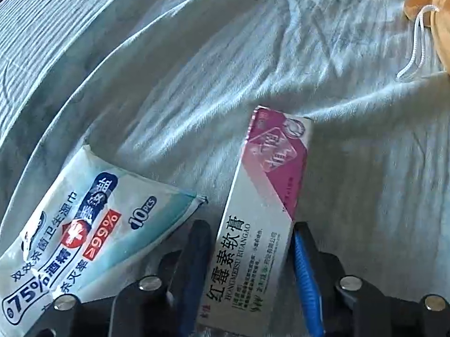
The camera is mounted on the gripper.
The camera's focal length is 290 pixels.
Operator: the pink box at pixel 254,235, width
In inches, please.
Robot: That'd be about 1.1 inches.
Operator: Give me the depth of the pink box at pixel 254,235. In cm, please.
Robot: It's about 10.9 centimeters away.
